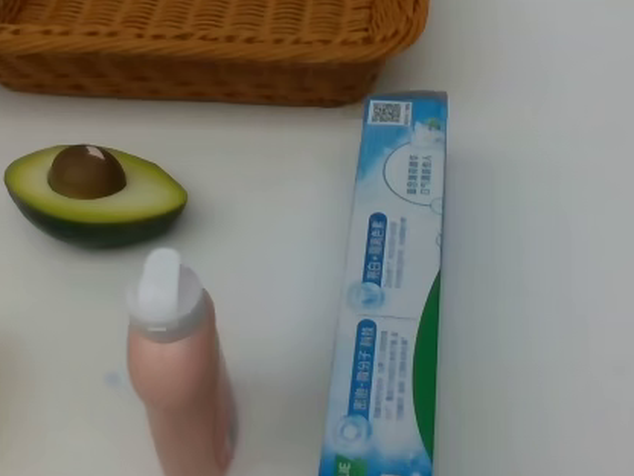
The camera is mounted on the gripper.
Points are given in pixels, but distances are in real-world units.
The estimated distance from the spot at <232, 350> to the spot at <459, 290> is 4.6 inches.
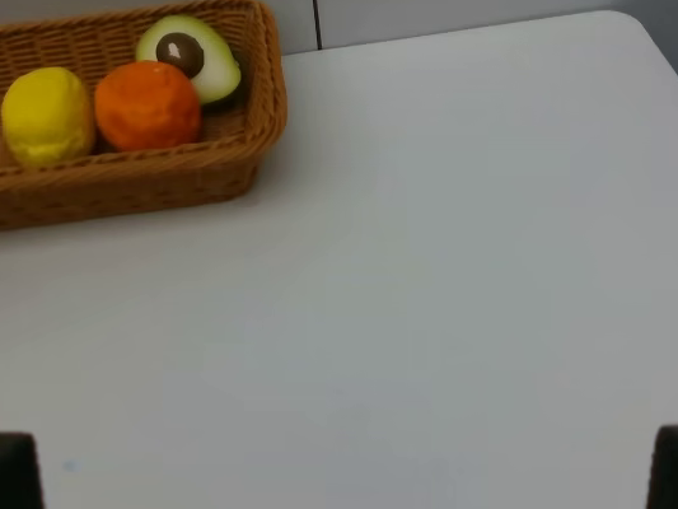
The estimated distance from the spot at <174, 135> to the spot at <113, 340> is 5.8 inches.
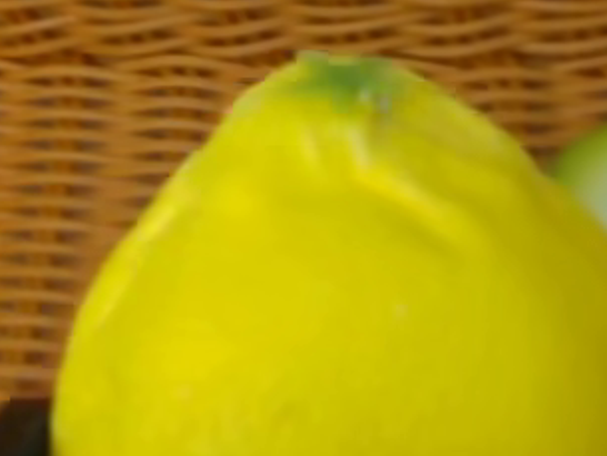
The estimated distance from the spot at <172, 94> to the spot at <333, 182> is 6.5 inches.
